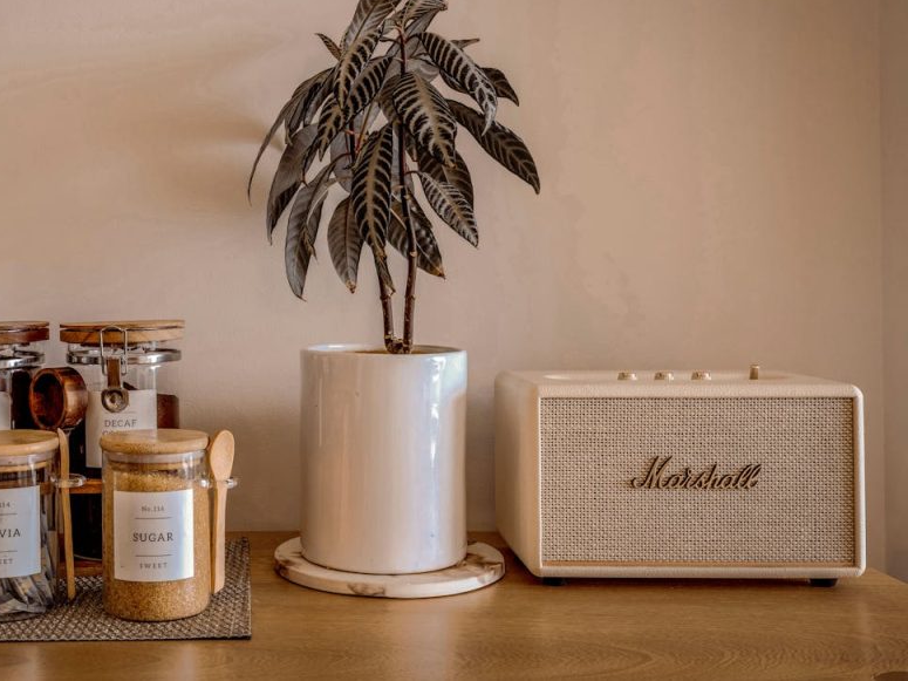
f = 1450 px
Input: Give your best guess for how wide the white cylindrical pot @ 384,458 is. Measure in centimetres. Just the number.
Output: 12.2
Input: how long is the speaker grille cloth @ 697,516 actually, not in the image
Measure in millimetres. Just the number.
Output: 234
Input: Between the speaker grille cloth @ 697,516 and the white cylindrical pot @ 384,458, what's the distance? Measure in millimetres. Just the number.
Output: 238
